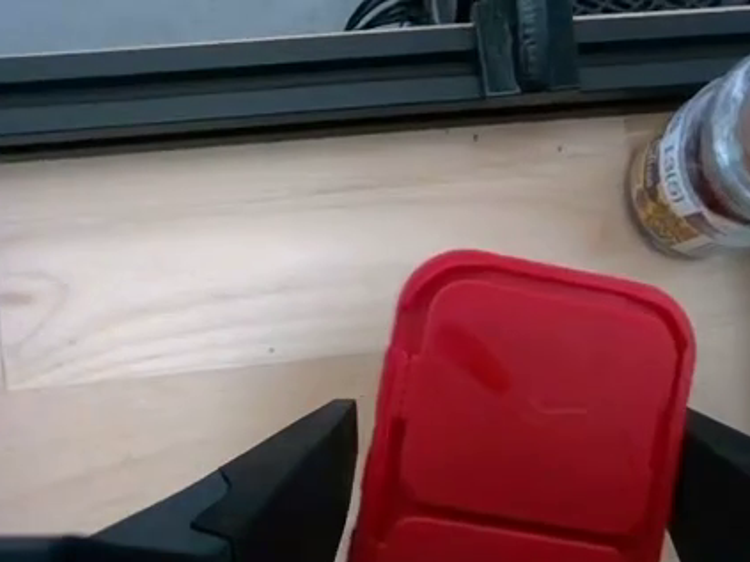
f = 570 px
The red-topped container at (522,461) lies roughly 1.0in from the fingertips.
